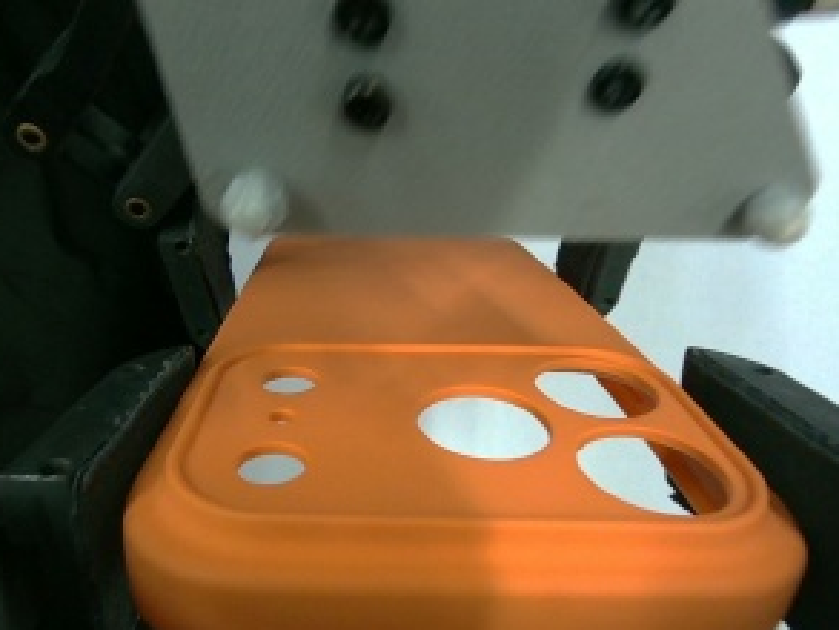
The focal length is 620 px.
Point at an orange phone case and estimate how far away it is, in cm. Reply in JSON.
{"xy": [413, 554], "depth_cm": 5.7}
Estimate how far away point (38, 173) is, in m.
0.253
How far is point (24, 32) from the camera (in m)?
0.295
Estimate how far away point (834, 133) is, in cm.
24.8
